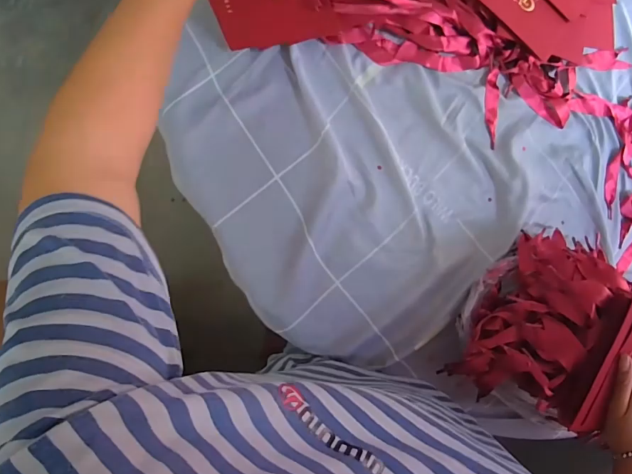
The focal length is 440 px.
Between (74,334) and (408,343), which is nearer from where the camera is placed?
(74,334)

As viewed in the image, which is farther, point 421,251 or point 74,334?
point 421,251

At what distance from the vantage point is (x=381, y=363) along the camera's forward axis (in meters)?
0.531

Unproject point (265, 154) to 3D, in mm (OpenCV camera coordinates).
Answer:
(-60, -100, 520)

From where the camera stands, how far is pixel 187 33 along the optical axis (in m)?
0.500

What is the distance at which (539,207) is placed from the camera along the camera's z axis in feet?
1.727

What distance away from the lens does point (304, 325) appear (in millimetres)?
542

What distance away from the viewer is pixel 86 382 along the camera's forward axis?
0.157 m

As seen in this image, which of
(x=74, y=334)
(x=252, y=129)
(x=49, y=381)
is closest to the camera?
(x=49, y=381)

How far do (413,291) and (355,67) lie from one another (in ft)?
0.931

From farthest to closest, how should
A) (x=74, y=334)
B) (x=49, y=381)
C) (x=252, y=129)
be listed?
(x=252, y=129) > (x=74, y=334) > (x=49, y=381)

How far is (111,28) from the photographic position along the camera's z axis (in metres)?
0.283

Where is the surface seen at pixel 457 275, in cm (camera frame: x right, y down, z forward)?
(17.7, 4.8, 52.7)

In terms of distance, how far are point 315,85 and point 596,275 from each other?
1.273 feet

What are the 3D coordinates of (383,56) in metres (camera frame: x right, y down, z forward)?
(0.087, -0.224, 0.511)

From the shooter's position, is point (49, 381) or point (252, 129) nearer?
point (49, 381)

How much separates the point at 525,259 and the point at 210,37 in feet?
1.549

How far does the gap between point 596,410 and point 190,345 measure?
1.721 metres

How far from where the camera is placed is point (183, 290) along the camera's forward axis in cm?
164.7

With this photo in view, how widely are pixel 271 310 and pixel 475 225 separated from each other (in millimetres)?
280

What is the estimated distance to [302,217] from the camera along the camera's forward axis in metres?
0.520

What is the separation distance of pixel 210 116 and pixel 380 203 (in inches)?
9.18

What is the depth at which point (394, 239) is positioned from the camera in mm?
529
